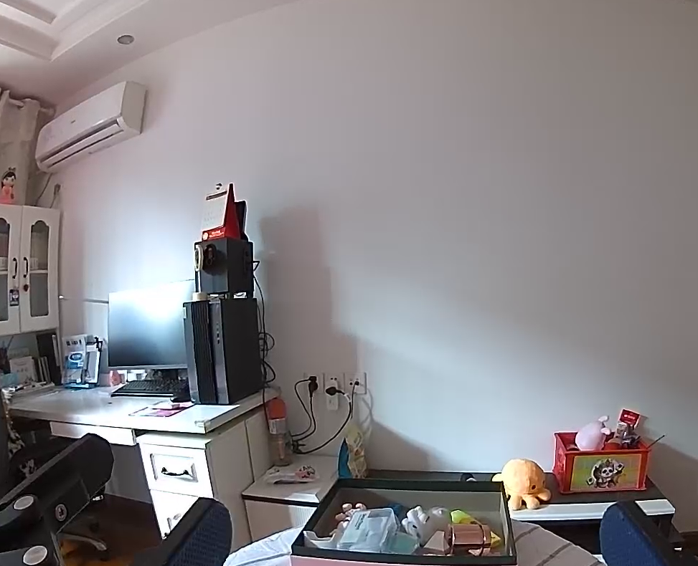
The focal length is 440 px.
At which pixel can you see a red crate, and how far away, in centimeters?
(601, 466), 119.9 centimeters

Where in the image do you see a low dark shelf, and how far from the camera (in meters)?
[594,503], 1.122 meters

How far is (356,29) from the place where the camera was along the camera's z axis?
1.798 metres

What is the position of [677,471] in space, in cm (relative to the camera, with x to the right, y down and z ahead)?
(129.6, 68.9, 127.6)

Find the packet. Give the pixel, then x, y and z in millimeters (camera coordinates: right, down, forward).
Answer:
(371,528), at (23, 309, 500)

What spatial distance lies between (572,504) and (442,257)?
3.227ft

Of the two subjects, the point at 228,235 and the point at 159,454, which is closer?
the point at 159,454

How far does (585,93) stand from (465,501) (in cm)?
164.4

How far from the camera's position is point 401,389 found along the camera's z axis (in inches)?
63.52

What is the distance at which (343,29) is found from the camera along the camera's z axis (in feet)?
5.958

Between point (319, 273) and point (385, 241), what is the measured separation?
284mm

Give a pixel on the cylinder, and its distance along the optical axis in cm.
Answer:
(470, 537), 45.6 cm

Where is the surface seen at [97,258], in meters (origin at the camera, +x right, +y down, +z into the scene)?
(-1.347, -0.195, 2.104)

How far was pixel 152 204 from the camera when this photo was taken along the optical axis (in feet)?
6.594

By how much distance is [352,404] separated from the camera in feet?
5.417

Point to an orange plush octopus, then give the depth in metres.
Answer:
(526, 481), 1.197 metres

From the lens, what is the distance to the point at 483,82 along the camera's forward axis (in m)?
1.629

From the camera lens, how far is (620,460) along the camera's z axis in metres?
1.181

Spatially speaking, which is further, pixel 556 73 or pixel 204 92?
pixel 204 92

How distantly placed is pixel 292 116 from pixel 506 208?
3.202ft

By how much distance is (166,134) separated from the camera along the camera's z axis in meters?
2.029

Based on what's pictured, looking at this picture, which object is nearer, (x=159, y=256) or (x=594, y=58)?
(x=594, y=58)
